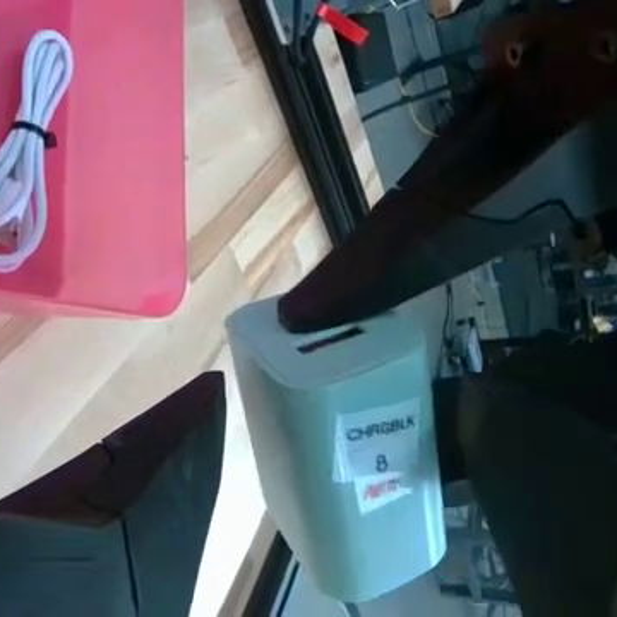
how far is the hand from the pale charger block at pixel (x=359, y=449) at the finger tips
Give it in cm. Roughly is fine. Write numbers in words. two centimetres
